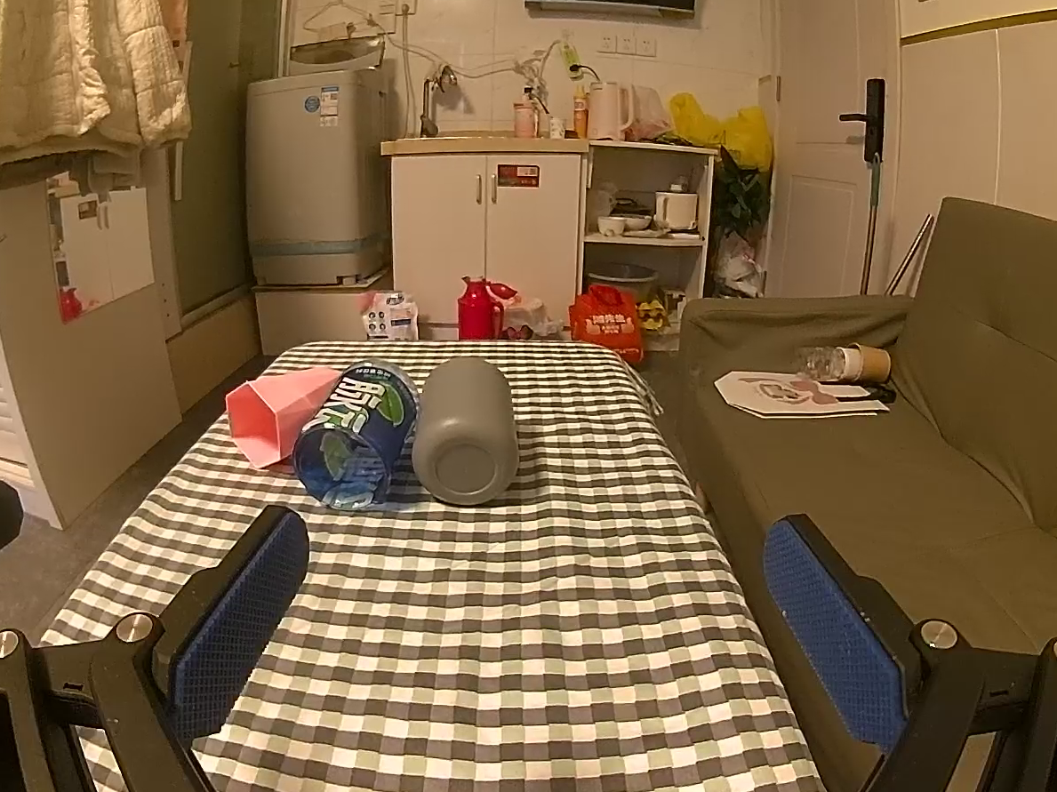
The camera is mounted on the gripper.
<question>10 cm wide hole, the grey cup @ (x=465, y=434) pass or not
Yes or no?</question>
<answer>Yes.</answer>
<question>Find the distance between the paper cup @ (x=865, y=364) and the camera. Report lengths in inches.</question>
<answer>40.9</answer>
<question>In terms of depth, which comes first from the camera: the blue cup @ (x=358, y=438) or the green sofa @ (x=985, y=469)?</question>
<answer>blue cup</answer>
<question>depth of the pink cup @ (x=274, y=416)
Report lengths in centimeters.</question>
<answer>38.3</answer>
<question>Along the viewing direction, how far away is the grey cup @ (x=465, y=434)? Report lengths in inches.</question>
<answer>13.2</answer>
